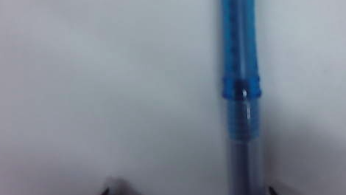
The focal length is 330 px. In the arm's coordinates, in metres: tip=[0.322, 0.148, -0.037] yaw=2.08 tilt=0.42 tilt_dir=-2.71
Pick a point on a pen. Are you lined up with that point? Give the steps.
Pen: pixel (240, 72)
Going straight down, the gripper lands at: (187, 179)
Error right in the image ≈ 0.016 m
Error up in the image ≈ 0.035 m
Image right, in the arm's axes = (cos(yaw), sin(yaw)) = (cos(2.08), sin(2.08)) = (-0.487, 0.873)
Image up, in the arm's axes = (-sin(yaw), cos(yaw)) = (-0.873, -0.487)
Move = error right * image right + error up * image up = 0.016 * (-0.487, 0.873) + 0.035 * (-0.873, -0.487) = (-0.038, -0.003) m
Target = tip + move = (0.322, 0.148) + (-0.038, -0.003) = (0.284, 0.145) m
Length of the move = sqrt((-0.038)^2 + (-0.003)^2) = 0.038 m
Lined up (within 0.02 m)? 0.038 >= 0.02, so no
